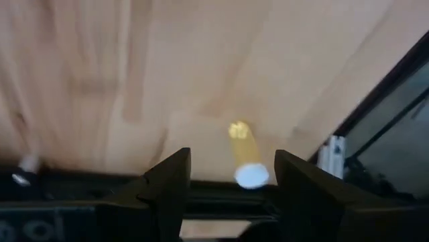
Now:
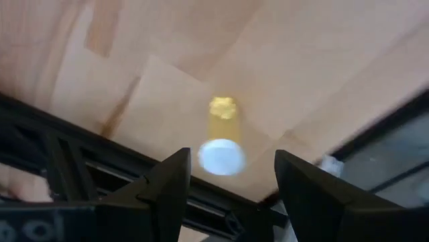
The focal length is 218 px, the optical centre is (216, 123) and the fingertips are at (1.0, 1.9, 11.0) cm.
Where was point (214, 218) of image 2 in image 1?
[252, 207]
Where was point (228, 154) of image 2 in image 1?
[255, 172]
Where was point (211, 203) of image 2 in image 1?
[245, 198]
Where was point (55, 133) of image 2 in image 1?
[115, 187]
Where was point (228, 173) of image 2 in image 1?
[259, 185]
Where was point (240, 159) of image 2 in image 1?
[265, 174]
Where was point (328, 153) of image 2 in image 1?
[332, 133]
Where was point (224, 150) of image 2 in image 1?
[252, 170]
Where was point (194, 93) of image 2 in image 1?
[213, 126]
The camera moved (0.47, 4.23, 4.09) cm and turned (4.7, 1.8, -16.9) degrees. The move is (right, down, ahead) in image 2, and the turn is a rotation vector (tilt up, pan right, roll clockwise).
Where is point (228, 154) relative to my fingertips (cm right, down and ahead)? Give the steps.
Same point in image 1: (255, 172)
Lens distortion: small
With the camera's turn undone = (255, 172) rotated by (-4.7, -1.8, 16.9) degrees = (230, 199)
Shift in y = 199 - 154 = 45 px
Pixels from centre = 199 - 123 = 76 px
Depth = (focal length * move down - pixels from centre * move ahead) / shift = (218 * 4.23 - 76 * 4.09) / 45 = (922.14 - 310.84) / 45 = 611.3 / 45 = 13.6 cm
Right of the camera = (x - centre x) * depth / focal length = (228 - 216) * 13.6 / 218 = 0.7 cm
Down from the camera = (y - centre y) * depth / focal length = (154 - 123) * 13.6 / 218 = 1.9 cm
Offset = (right, down, depth) - fingertips = (0.7, 1.9, 13.6) - (1.0, 1.9, 11.0) = (-0.3, 0.0, 2.6) cm
Is that point where the fingertips would close? no
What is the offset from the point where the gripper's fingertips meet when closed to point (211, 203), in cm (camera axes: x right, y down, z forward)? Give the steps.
Same point in image 1: (245, 198)
Lens distortion: small
With the camera's turn undone = (245, 198) rotated by (-4.7, -1.8, 16.9) degrees = (213, 223)
Shift in y = 223 - 203 = 20 px
Pixels from centre = 223 - 123 = 100 px
Depth = (focal length * move down - pixels from centre * move ahead) / shift = (218 * 4.23 - 100 * 4.09) / 20 = (922.14 - 409) / 20 = 513.14 / 20 = 25.7 cm
Right of the camera = (x - centre x) * depth / focal length = (211 - 216) * 25.7 / 218 = -0.6 cm
Down from the camera = (y - centre y) * depth / focal length = (203 - 123) * 25.7 / 218 = 9.4 cm
Offset = (right, down, depth) - fingertips = (-0.6, 9.4, 25.7) - (1.0, 1.9, 11.0) = (-1.6, 7.5, 14.7) cm
Is that point where the fingertips would close? no
